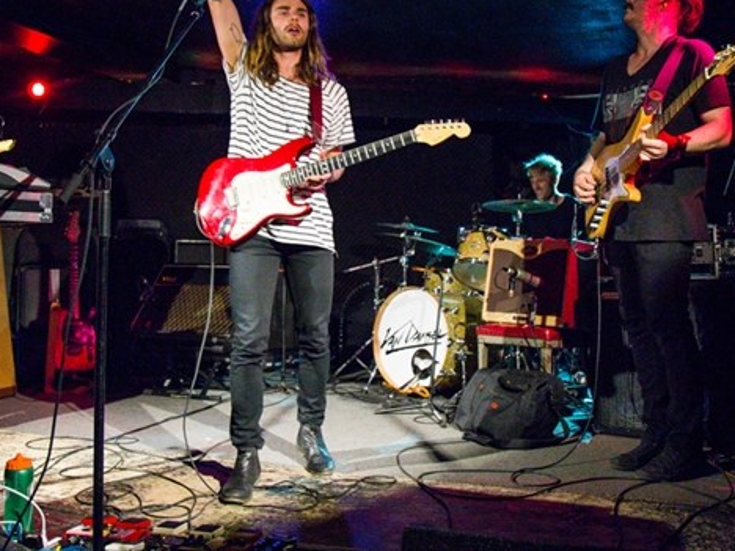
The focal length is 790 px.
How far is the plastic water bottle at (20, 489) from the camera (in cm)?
274.6
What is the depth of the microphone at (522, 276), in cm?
570.9
